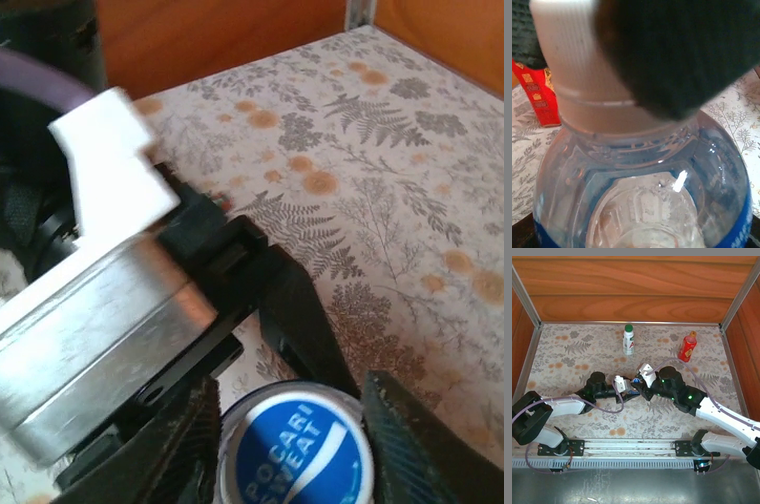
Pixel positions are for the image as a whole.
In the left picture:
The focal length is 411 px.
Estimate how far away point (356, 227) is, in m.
0.436
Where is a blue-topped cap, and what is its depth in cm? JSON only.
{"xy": [296, 454], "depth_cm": 8.2}
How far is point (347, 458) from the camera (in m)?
0.080
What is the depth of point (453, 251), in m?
0.413
